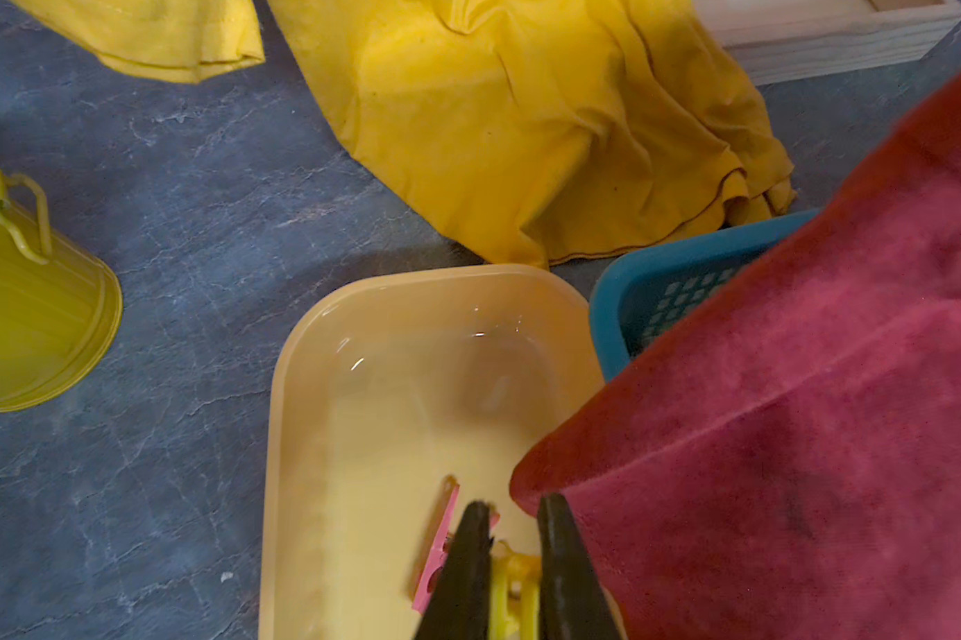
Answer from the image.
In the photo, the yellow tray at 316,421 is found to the left of the gripper.
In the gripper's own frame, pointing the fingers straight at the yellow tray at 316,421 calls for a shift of 10.6 centimetres left and 9.8 centimetres down.
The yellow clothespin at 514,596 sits 1.6 centimetres from the gripper's fingertips.
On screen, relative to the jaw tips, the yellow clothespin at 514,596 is lower.
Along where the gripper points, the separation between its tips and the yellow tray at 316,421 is 12.3 centimetres.
